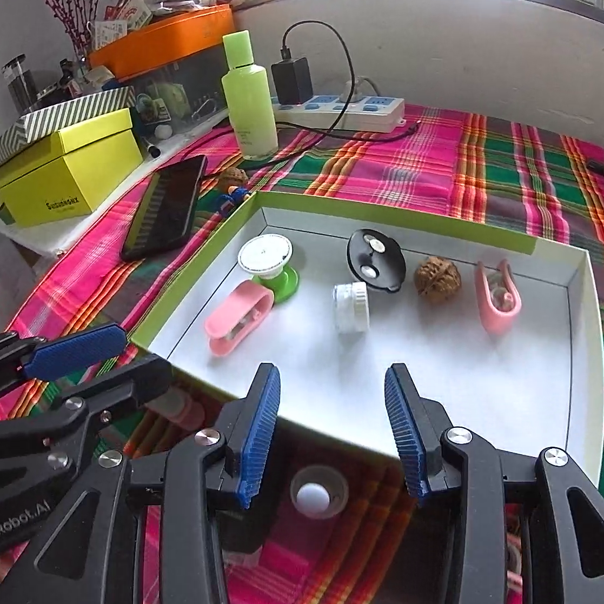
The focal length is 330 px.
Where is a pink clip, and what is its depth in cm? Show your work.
Position in the image: (249, 304)
Edge pixels: (209, 345), (265, 287)
Span in pixels = sqrt((265 - 209)^2 + (345 - 287)^2) = 81 px
True span ≈ 4.8 cm
Distance = focal length * true span / span in pixels = 330 * 4.8 / 81 = 19.6 cm
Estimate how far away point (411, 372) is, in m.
0.170
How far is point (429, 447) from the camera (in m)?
0.072
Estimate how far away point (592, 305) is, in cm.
14.1
